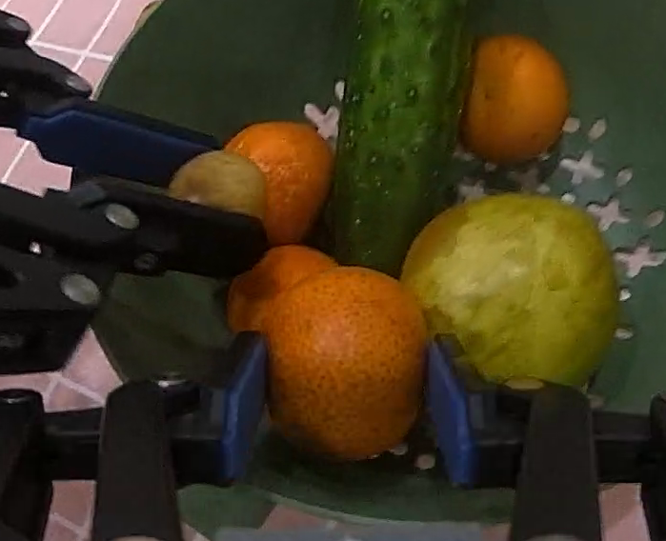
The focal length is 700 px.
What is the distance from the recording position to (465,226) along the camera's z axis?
183 mm

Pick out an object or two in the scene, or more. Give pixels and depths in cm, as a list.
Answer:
- orange (346, 364): 14.1 cm

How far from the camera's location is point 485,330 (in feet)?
0.559

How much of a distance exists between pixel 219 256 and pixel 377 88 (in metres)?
0.071

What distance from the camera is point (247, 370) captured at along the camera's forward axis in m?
0.124

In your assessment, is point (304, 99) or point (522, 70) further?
point (304, 99)

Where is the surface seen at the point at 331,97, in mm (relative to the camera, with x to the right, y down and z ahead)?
(-1, -65, 265)

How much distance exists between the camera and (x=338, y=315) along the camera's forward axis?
144mm

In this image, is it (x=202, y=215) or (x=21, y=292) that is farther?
(x=202, y=215)

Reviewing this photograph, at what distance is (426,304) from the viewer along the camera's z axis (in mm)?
177

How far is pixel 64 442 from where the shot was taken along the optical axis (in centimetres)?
9.3

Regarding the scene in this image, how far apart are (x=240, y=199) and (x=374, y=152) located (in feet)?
0.147

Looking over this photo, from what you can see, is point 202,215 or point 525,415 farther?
point 202,215

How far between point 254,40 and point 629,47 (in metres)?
0.127

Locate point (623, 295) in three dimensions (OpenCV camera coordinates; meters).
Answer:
(0.094, 0.010, 0.220)

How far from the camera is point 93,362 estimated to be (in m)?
0.249

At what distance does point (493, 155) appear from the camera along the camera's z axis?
0.756 ft

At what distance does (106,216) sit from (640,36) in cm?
17.0
